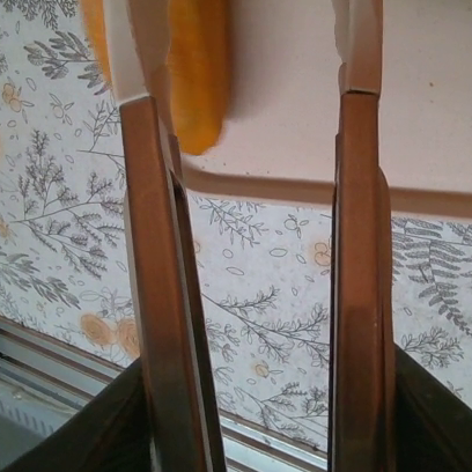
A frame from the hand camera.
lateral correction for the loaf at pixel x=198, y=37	Left.
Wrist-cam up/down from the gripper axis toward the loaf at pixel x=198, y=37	Up.
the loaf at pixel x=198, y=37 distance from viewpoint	17.8 centimeters.
